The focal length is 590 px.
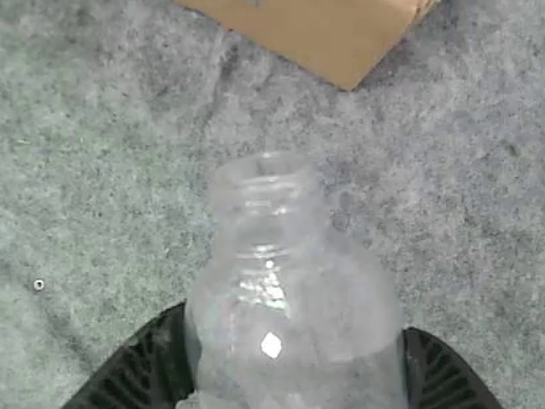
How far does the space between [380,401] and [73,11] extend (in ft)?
0.444

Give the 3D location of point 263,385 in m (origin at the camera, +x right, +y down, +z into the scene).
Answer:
(-0.002, 0.039, 0.124)

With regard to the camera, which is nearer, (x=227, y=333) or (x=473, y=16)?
(x=227, y=333)

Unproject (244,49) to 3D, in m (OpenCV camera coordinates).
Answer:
(-0.008, -0.046, 0.180)

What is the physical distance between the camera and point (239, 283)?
0.424 ft

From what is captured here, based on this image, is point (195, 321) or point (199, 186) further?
point (199, 186)

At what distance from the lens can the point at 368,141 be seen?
18.2cm

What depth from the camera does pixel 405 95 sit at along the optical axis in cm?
18.6

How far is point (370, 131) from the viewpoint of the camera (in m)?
0.182

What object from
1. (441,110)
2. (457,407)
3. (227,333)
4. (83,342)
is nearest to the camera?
(457,407)

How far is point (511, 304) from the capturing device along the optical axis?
0.591 ft

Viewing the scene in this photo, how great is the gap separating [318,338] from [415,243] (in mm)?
66

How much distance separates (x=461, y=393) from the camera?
0.103m

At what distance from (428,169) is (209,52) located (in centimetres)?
7.5

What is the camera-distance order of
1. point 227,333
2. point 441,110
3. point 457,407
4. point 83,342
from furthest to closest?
point 441,110
point 83,342
point 227,333
point 457,407

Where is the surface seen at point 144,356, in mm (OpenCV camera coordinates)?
(-25, 30, 115)

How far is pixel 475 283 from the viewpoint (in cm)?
18.0

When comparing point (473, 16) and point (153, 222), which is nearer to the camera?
point (153, 222)

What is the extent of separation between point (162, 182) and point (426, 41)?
9.4 centimetres

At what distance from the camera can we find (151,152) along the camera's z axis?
6.77 inches

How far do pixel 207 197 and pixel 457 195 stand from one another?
0.077 metres

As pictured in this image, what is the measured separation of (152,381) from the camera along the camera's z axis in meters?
0.109
